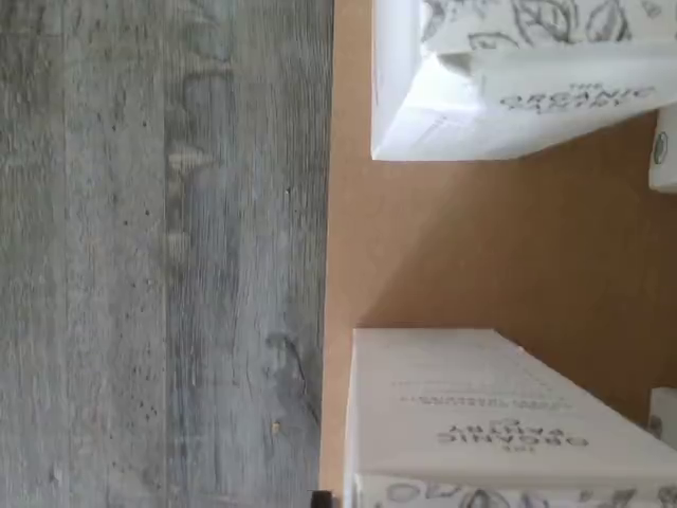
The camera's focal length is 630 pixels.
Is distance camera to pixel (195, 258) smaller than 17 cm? no
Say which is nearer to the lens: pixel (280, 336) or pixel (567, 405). The closer one is pixel (567, 405).
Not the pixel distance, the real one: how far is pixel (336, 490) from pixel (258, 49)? I get 23.6 cm.
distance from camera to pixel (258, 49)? About 35.6 cm.
